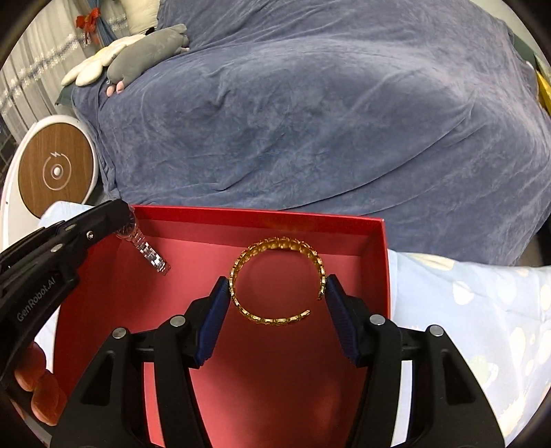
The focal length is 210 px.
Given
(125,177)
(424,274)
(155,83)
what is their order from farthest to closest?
(125,177) > (155,83) > (424,274)

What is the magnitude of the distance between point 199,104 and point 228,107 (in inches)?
3.76

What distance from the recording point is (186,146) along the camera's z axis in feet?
2.15

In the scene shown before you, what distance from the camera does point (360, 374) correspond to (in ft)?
0.34

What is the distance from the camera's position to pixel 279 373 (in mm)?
114

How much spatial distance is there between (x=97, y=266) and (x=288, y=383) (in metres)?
0.20

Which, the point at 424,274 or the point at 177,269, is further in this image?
the point at 177,269

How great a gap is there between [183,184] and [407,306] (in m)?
0.82

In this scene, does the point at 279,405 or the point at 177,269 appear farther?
the point at 177,269

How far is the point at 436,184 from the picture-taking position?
45.6 centimetres

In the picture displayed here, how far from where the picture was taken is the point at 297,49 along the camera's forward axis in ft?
1.44

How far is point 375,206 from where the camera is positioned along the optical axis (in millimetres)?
548

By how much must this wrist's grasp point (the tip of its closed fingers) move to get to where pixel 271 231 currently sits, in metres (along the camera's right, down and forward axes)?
(-0.004, -0.032, 0.009)

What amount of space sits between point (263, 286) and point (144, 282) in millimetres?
109

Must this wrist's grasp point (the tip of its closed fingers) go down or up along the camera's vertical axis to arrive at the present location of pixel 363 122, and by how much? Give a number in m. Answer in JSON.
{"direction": "up", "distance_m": 0.281}

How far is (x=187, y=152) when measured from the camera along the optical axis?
2.211ft

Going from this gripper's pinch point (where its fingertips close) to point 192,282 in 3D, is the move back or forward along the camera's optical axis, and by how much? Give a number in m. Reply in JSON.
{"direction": "forward", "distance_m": 0.026}

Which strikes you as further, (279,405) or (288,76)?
(288,76)

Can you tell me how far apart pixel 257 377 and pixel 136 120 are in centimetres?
85.2

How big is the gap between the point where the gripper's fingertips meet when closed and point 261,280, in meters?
0.02

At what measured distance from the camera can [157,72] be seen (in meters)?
0.56

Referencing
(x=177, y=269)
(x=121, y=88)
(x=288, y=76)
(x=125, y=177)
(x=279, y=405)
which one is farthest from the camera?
(x=125, y=177)

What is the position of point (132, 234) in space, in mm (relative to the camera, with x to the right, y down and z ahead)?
(-105, 7, 130)

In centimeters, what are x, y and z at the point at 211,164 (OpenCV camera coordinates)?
(-22.2, -20.4, 69.0)

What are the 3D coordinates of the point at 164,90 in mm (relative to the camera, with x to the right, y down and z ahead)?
(-359, -428, 514)

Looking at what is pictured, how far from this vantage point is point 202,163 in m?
0.70

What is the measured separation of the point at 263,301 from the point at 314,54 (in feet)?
1.86
